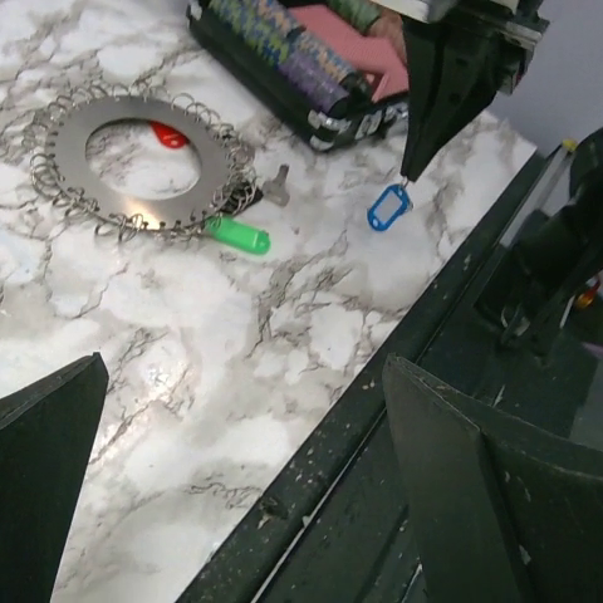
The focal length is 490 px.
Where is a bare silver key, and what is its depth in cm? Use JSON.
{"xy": [277, 189], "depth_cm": 40.9}
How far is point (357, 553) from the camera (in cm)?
26.8
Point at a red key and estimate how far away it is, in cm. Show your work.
Position in the image: (167, 133)
Opposite edges: (153, 129), (185, 145)
Apparent size = sqrt((185 - 153)**2 + (145 - 129)**2) = 36 px
Actual size ~ 2.9 cm
Distance from the camera = focal length * actual size / apparent size = 490 * 2.9 / 36 = 39.5 cm
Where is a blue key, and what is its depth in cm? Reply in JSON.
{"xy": [387, 207], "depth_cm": 44.3}
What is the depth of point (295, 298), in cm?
35.3
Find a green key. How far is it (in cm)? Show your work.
Position in the image: (238, 234)
Opposite edges: (204, 221), (269, 248)
Apparent size = sqrt((269 - 204)**2 + (248 - 221)**2) = 70 px
Actual size ~ 5.2 cm
Distance from the camera = focal length * actual size / apparent size = 490 * 5.2 / 70 = 36.4 cm
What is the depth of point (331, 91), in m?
0.441
